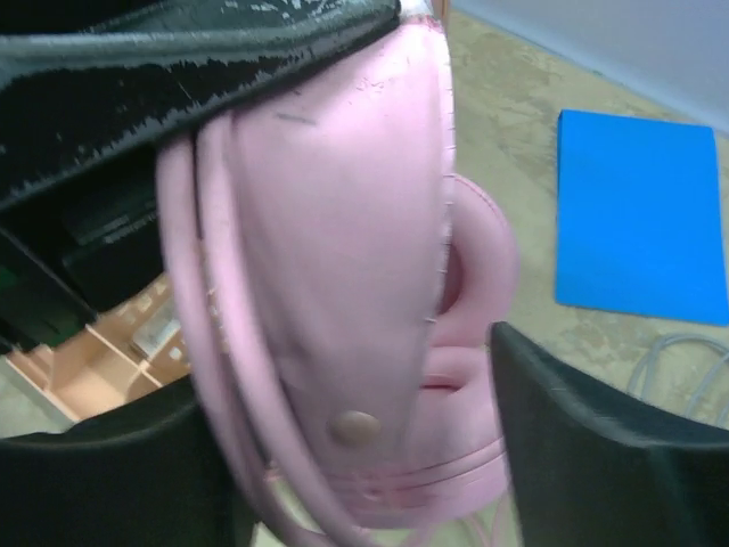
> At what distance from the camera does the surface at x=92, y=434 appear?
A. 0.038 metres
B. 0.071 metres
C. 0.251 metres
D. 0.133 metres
B
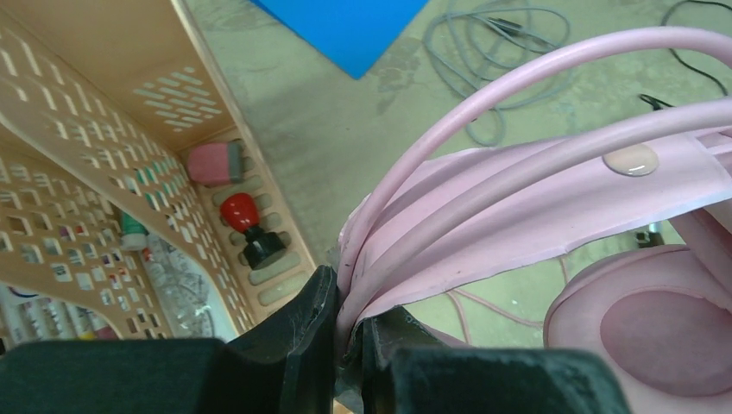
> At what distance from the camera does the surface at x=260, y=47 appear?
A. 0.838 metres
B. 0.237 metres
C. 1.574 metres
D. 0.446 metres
D
